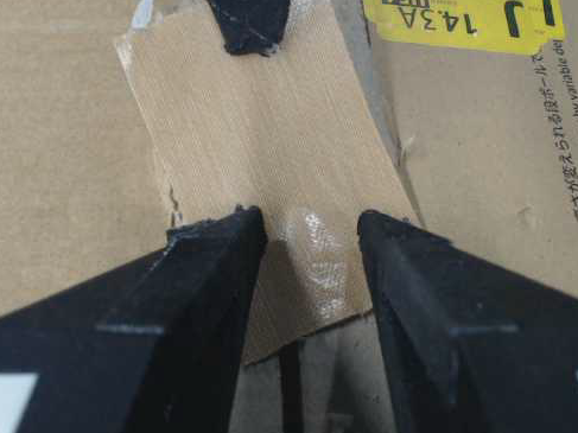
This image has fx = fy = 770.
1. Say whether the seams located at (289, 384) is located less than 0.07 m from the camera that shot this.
nope
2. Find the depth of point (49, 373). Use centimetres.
~8.8 cm
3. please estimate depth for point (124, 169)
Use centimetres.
~18.5 cm
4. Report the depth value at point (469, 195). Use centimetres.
~18.9 cm
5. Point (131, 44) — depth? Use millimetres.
~198 mm
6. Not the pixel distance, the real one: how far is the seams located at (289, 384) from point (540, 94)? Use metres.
~0.105 m
